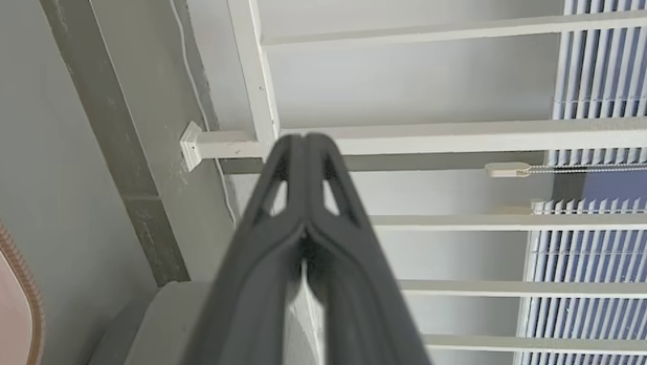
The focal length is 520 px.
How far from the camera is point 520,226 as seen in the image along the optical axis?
1.01 meters

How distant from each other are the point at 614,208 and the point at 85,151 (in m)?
0.97

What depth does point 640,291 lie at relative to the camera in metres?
1.09

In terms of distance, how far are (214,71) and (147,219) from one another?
0.37 meters

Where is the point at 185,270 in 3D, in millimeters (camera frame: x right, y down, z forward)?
(-252, 159, 948)

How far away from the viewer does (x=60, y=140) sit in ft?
2.25

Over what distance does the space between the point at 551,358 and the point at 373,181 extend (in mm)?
583

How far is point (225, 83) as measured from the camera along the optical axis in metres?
1.09

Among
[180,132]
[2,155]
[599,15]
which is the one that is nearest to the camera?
[2,155]

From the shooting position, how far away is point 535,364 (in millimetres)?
1293

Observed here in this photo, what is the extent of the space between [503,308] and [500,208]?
287mm

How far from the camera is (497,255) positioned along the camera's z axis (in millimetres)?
1223

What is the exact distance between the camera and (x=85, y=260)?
2.456 ft

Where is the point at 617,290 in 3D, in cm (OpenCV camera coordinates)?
(58.9, 21.3, 109.5)

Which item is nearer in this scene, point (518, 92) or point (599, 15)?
point (599, 15)

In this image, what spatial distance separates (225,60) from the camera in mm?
1054

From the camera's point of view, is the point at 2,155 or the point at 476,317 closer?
the point at 2,155

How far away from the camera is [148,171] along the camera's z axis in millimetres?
809

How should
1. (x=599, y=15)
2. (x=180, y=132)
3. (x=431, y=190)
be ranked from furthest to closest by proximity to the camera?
(x=431, y=190)
(x=180, y=132)
(x=599, y=15)

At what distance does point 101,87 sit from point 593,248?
38.81 inches

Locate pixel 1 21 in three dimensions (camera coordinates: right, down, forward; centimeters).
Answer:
(-38.7, -19.2, 56.8)

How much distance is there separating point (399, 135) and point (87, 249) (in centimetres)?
53.2

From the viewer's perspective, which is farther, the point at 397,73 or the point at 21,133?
the point at 397,73
